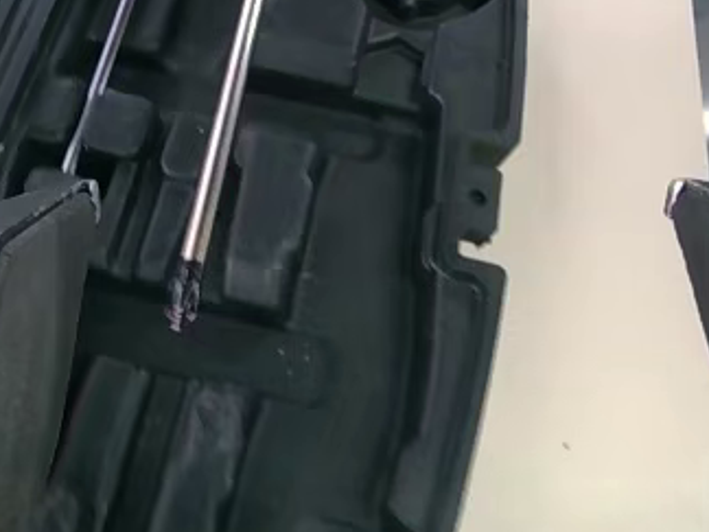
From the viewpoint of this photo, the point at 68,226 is 9.0 centimeters away.
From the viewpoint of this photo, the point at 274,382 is 21.7 centimeters away.
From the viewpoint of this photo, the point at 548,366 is 22.7 centimeters away.
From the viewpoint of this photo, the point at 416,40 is 24.4 centimeters away.
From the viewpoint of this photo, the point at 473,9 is 25.8 centimeters away.
